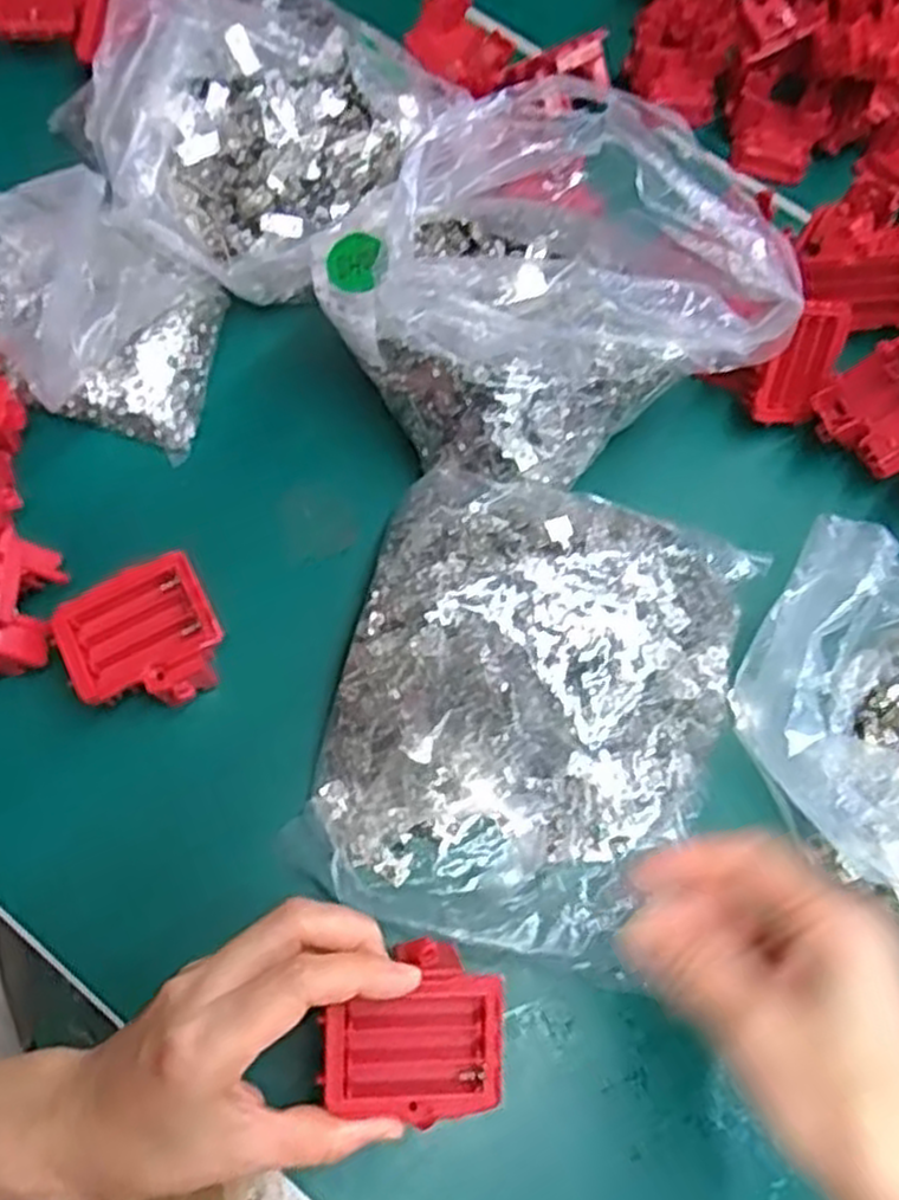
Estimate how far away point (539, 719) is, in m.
0.389
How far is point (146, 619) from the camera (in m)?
0.391
